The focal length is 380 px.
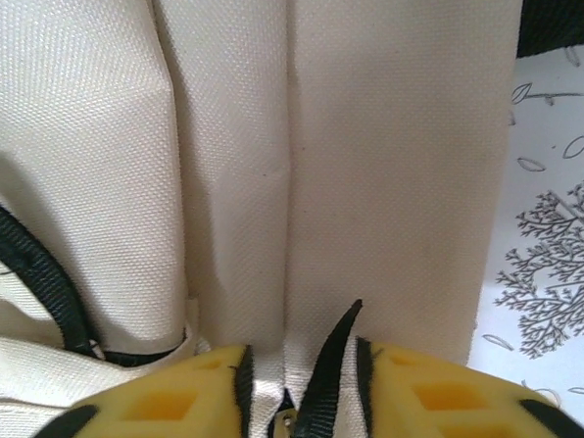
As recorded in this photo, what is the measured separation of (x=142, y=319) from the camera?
0.291 feet

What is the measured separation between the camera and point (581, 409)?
0.381 feet

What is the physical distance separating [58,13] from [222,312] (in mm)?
74

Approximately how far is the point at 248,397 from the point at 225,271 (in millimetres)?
29

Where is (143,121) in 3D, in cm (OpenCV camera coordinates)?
(-3.2, -2.1, 8.4)

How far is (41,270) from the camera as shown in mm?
91

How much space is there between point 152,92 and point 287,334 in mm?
64

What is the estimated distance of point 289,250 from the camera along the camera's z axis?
92 millimetres

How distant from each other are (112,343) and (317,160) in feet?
0.215

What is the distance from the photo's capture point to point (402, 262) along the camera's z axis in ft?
0.294

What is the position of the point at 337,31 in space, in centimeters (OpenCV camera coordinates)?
(0.9, -3.8, 7.8)

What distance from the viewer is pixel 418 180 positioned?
0.084 metres

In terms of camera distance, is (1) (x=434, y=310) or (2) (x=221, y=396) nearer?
(2) (x=221, y=396)

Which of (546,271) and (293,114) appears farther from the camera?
(546,271)

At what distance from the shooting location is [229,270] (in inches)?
3.60

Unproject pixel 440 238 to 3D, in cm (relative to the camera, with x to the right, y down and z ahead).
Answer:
(3.4, 0.5, 8.7)

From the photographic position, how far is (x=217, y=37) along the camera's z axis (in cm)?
7.9

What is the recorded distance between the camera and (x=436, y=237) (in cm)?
8.7

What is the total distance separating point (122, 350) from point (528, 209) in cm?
11.2

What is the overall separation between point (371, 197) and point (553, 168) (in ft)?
0.183
